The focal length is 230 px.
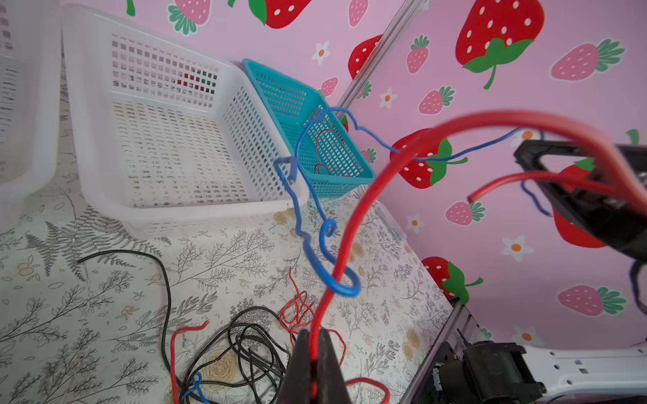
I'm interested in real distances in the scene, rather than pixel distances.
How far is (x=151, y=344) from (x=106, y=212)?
14.1 centimetres

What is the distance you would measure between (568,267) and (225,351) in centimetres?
73.1

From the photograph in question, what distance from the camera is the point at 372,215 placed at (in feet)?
2.184

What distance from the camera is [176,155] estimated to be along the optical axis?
387 mm

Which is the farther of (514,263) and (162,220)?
(514,263)

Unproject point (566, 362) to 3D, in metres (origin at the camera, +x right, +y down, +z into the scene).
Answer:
(0.375, 0.207, 0.335)

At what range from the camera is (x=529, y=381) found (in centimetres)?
32.6

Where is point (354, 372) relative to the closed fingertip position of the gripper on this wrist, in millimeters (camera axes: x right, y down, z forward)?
(64, 184, 260)

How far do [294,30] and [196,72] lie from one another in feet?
0.931

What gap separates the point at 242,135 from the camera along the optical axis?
0.464 metres

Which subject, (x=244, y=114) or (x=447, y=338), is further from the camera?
(x=447, y=338)

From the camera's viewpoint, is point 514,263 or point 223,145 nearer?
point 223,145

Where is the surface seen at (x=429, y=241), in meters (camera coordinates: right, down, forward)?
(0.366, 0.088, 0.720)

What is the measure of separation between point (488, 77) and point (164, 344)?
0.824 meters

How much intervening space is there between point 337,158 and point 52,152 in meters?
0.537

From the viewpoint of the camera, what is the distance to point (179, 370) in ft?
0.793

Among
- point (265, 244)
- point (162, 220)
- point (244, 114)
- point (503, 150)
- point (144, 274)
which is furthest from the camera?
point (503, 150)

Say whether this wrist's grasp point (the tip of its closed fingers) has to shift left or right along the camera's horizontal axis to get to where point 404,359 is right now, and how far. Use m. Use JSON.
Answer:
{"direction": "right", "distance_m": 0.172}

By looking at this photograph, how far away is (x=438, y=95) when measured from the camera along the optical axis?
658mm

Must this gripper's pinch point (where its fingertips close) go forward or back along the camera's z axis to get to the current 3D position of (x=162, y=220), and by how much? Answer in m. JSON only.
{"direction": "forward", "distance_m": 0.123}

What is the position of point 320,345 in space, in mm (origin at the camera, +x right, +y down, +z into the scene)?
(2, 45, 81)

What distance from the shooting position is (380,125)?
789 millimetres

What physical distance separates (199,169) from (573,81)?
777 mm

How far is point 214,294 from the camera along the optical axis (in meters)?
0.304

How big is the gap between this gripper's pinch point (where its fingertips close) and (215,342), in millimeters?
237

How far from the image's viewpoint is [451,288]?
0.690 meters

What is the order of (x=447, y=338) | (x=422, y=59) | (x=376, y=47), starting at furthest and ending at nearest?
(x=376, y=47), (x=422, y=59), (x=447, y=338)
